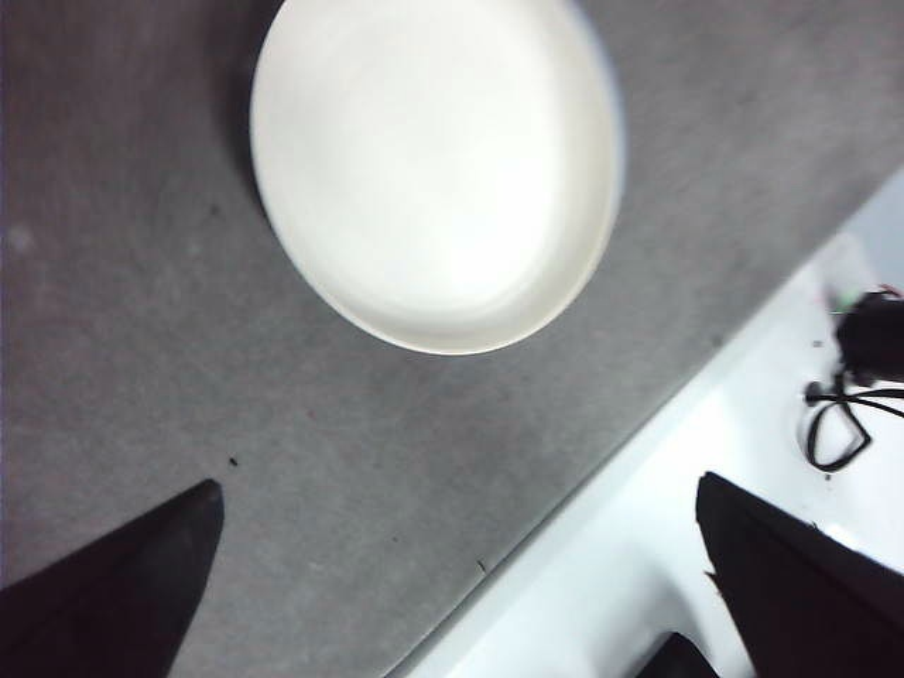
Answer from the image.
1. hmm, the white plate near (439, 170)... left of my hand or right?
left
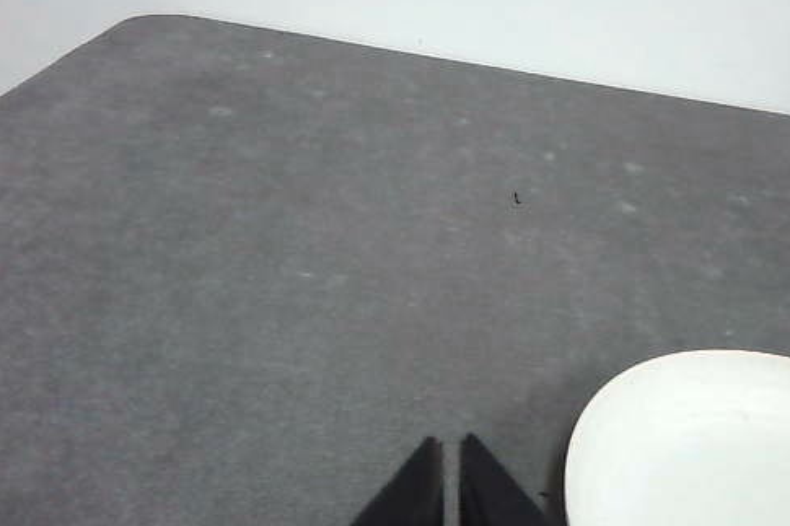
2. hmm, the white plate near (766, 508)... left of my hand or right?
right
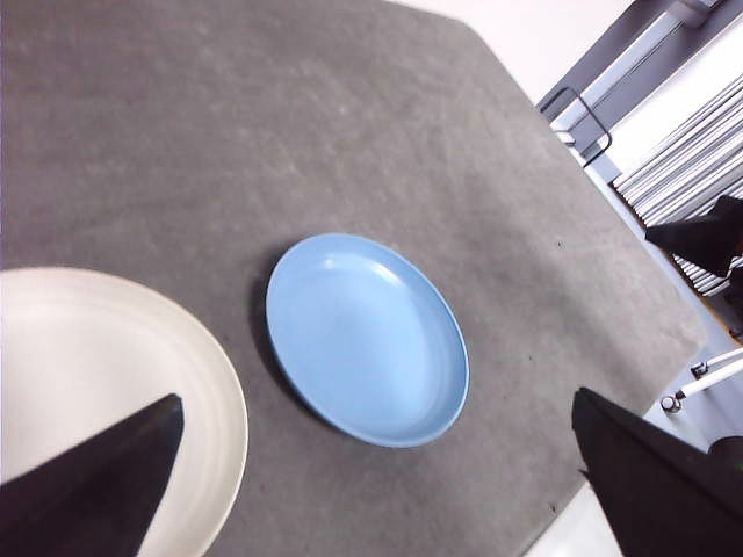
3. hmm, the white plate near (94, 396)... left of my hand or right?
left
